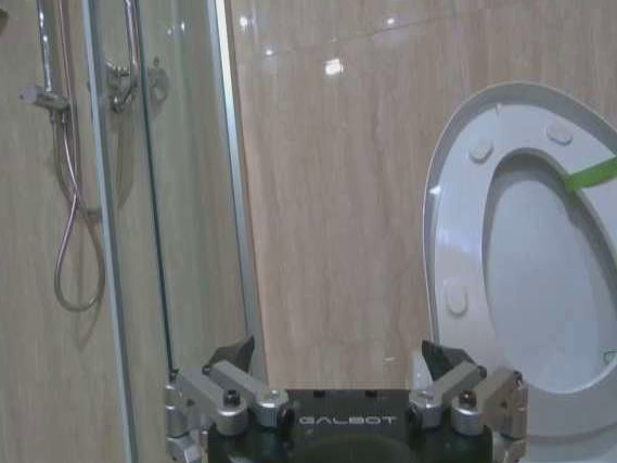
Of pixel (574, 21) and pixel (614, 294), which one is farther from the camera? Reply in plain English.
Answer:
When pixel (614, 294) and pixel (574, 21) are compared by camera distance, the farther is pixel (574, 21).
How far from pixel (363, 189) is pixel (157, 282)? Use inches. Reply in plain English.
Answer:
Measured point to point, pixel (157, 282) and pixel (363, 189) are 20.4 inches apart.
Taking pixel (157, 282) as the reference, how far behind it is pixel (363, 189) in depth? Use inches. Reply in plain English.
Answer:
Measured from the camera, pixel (363, 189) sits behind pixel (157, 282) by 13.9 inches.
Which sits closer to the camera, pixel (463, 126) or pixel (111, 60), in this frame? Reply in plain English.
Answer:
In the comparison between pixel (463, 126) and pixel (111, 60), the closer to the camera is pixel (111, 60).
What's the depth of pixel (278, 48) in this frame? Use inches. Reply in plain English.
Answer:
The camera is separated from pixel (278, 48) by 36.3 inches.
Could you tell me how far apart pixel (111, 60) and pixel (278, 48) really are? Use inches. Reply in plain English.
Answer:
Pixel (111, 60) and pixel (278, 48) sit about 18.6 inches from each other.
